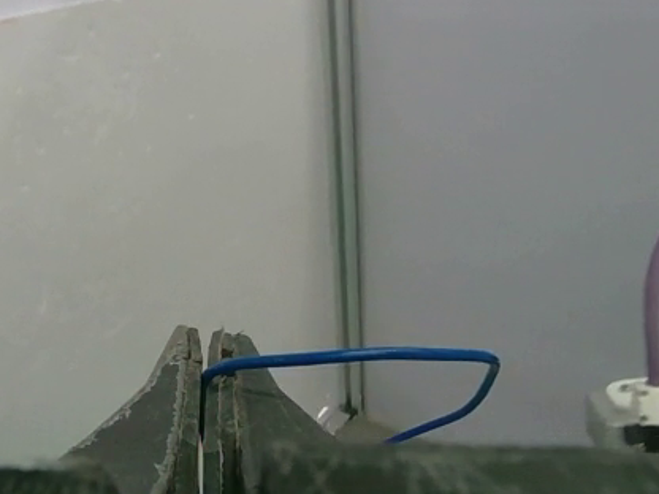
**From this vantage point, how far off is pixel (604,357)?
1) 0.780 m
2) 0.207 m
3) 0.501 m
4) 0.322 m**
1) 0.780 m

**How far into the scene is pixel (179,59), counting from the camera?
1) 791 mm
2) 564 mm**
2) 564 mm

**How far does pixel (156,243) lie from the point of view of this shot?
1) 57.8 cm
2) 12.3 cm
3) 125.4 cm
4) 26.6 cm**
1) 57.8 cm

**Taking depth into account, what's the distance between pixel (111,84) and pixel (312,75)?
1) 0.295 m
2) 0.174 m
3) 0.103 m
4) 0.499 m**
1) 0.295 m

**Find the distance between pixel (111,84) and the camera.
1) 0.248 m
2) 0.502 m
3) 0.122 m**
2) 0.502 m

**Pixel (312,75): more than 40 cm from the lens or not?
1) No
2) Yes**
2) Yes

